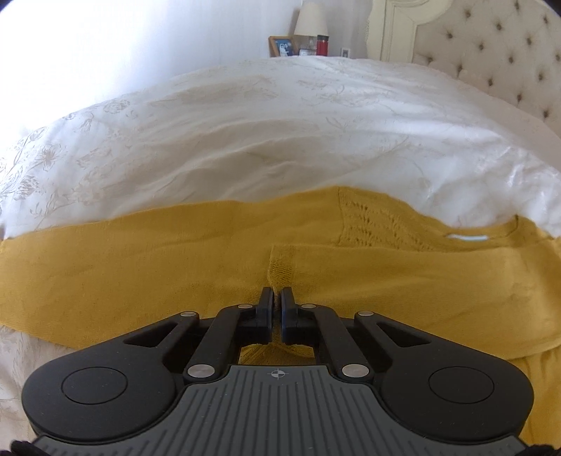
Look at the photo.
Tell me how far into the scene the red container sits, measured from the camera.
roughly 40.7 inches
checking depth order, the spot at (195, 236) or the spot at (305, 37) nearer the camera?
the spot at (195, 236)
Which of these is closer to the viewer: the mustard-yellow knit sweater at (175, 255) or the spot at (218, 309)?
the spot at (218, 309)
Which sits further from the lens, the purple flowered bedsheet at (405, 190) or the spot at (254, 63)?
I can't see the purple flowered bedsheet here.
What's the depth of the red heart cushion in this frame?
This photo doesn't show any red heart cushion.
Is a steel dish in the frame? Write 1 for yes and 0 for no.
0
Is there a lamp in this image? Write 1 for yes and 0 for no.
1
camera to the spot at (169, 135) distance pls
roughly 12.5 inches
